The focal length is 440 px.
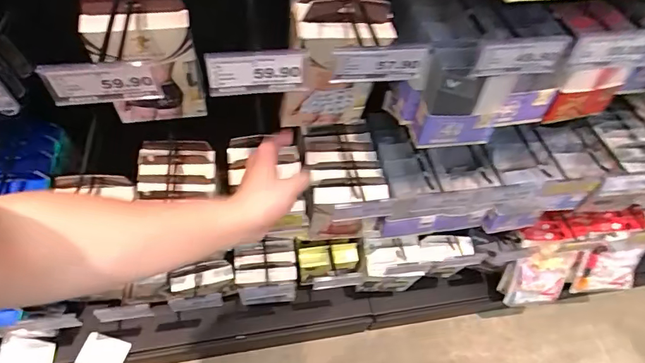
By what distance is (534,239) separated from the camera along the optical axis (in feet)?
3.374

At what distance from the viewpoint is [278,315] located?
1143 millimetres

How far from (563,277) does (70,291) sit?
1073mm

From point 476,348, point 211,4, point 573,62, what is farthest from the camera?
point 476,348

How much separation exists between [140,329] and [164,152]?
544 mm

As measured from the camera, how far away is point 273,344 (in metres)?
1.187

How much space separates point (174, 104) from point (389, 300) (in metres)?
0.791

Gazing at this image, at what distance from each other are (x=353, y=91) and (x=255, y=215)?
10.81 inches

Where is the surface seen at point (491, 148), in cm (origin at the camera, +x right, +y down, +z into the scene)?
(33.7, -6.5, 87.1)

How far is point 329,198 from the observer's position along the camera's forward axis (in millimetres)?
769

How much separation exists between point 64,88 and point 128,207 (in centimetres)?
12.6

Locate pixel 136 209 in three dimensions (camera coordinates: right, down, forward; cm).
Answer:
(-18.1, 2.7, 42.6)

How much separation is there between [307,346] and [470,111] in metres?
0.837

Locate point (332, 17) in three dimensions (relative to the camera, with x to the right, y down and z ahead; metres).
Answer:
(0.013, -0.217, 0.579)

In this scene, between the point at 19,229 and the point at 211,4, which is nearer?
the point at 19,229

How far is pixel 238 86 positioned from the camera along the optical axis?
0.439 m

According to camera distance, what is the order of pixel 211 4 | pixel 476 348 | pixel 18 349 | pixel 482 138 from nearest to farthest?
pixel 482 138
pixel 211 4
pixel 18 349
pixel 476 348

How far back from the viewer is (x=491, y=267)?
1097mm

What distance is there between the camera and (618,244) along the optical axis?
1046 millimetres

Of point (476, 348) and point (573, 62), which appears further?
point (476, 348)

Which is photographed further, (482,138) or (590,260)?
(590,260)

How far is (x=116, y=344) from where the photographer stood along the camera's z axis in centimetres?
105.7

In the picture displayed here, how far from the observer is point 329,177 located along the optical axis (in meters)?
0.771
